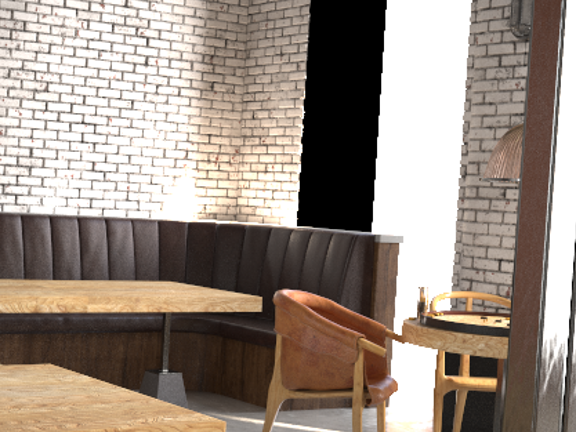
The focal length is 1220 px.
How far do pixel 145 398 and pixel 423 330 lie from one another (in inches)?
92.3

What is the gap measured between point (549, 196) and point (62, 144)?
789 centimetres

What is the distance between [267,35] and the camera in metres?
9.58

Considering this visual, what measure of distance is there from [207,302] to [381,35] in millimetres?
3451

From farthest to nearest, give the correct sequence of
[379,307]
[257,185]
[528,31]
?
[257,185] > [379,307] > [528,31]

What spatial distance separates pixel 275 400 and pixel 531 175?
189 inches

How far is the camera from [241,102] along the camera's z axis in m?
9.80

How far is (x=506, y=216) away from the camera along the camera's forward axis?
7.17m

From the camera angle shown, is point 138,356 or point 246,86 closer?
point 138,356

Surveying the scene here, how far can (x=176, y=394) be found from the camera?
7.34m

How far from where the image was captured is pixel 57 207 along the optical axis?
8.82 meters

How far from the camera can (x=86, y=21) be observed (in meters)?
8.90

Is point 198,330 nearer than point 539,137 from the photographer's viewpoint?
No

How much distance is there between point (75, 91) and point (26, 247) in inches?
53.5

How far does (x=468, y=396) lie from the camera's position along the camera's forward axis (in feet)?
23.9

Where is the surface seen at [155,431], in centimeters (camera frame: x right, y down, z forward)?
(-33, 54, 302)

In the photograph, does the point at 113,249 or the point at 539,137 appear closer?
the point at 539,137

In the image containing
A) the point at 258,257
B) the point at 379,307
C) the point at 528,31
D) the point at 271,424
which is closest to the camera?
the point at 271,424

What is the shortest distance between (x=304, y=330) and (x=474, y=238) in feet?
6.78

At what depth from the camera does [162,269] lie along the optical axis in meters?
8.75

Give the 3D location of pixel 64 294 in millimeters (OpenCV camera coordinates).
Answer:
(-1205, 425, 6521)

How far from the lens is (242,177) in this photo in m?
9.79

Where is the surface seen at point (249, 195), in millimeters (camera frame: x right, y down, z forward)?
(-308, -163, 9682)
